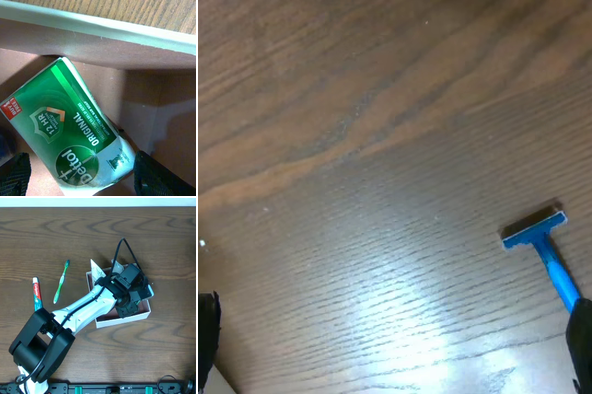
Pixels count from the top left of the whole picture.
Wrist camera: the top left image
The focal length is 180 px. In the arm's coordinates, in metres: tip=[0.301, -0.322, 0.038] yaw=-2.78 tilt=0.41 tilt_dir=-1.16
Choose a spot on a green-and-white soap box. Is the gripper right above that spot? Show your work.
Green-and-white soap box: at (60, 128)
Where the gripper would land: (76, 151)
Offset right in the picture ≈ -0.010 m
Offset up in the picture ≈ 0.015 m
Picture right, in the arm's axes = (cos(yaw), sin(yaw)) = (cos(-2.78), sin(-2.78)) = (-0.935, -0.354)
Picture up, in the arm's axes = (-sin(yaw), cos(yaw)) = (0.354, -0.935)
Move = offset right × picture right + offset up × picture up = -0.010 × (-0.935, -0.354) + 0.015 × (0.354, -0.935) = (0.015, -0.010) m
New position = tip + move = (0.301, -0.322) + (0.015, -0.010) = (0.316, -0.332) m
Distance to move = √(0.015² + (-0.010)²) = 0.018 m
Lined up (within 0.02 m)? 0.018 < 0.02, so yes
